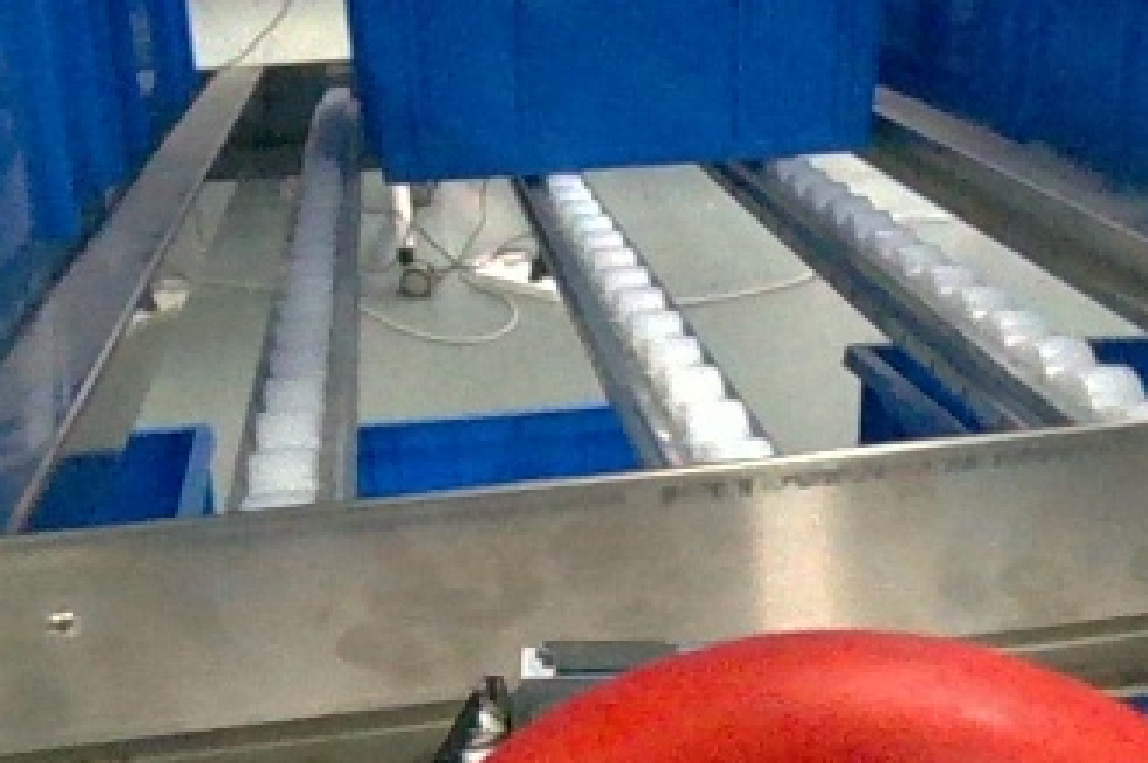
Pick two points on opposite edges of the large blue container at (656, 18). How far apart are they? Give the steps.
Physical span ~ 32.2 cm
Edges: (354, 38), (878, 5)
Span in the image = sqrt((878 - 354)**2 + (38 - 5)**2) = 525 px
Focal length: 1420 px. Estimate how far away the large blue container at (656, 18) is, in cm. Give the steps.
Distance = focal length * physical span / span in the image = 1420 * 32.2 / 525 = 87.1 cm
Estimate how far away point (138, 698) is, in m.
0.399
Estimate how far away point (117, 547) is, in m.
0.379
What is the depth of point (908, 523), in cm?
41.7
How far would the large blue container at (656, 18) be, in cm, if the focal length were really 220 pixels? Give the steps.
Distance = focal length * physical span / span in the image = 220 * 32.2 / 525 = 13.5 cm
